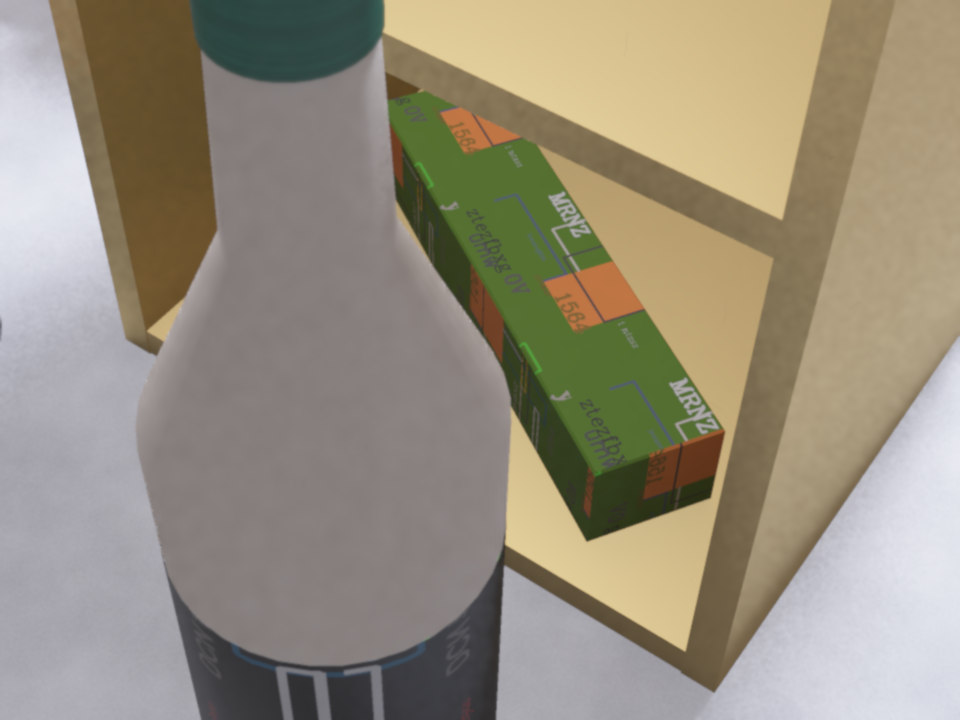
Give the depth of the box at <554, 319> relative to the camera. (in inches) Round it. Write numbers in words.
Twenty-one inches
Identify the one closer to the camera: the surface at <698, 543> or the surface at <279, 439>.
The surface at <279, 439>
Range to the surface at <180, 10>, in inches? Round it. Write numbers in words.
Twenty inches
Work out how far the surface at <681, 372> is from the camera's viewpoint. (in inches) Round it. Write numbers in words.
Twenty inches
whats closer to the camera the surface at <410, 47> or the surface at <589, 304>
The surface at <410, 47>
